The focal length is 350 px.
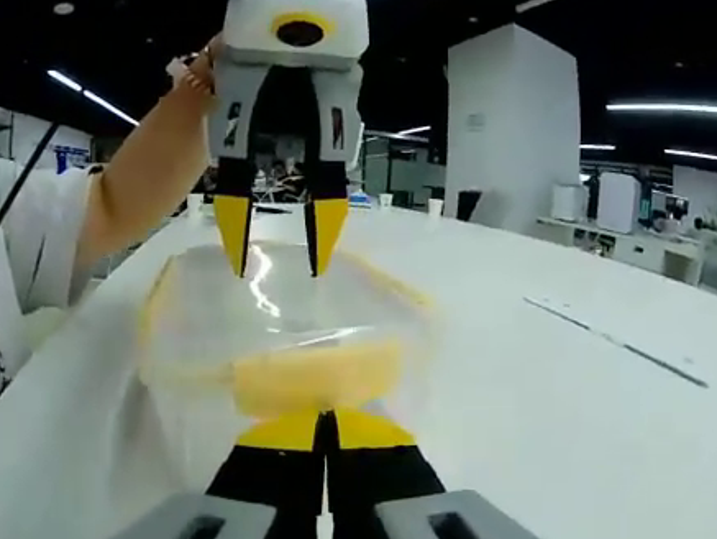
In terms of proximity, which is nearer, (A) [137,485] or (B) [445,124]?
(A) [137,485]

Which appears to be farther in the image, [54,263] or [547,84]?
[547,84]

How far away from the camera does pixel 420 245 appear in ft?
2.78

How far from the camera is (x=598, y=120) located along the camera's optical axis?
13.422 feet

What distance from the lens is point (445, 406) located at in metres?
0.22

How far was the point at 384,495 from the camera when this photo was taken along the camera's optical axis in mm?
64

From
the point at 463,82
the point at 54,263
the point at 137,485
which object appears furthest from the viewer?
the point at 463,82

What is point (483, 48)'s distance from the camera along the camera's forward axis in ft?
9.76

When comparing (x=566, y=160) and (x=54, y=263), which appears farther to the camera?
(x=566, y=160)

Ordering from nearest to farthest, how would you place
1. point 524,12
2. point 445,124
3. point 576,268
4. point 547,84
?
point 576,268
point 524,12
point 547,84
point 445,124

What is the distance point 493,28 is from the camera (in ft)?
9.15

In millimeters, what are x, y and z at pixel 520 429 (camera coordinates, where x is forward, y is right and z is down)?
(191, 108, 103)

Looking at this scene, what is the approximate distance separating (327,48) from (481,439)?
0.784 ft

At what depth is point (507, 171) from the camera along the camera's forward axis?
3.01 meters

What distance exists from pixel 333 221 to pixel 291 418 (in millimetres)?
126

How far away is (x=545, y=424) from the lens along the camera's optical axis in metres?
0.19

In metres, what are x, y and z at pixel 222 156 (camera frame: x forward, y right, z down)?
(0.175, -0.075, -0.063)

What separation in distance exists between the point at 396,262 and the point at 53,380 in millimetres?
563

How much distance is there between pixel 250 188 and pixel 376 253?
53.7 cm

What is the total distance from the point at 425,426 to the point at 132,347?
0.24 m

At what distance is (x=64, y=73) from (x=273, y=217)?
4763 mm

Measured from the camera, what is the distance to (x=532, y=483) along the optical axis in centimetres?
14.3

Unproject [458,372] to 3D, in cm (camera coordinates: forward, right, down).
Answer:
(26.7, 8.3, 8.3)
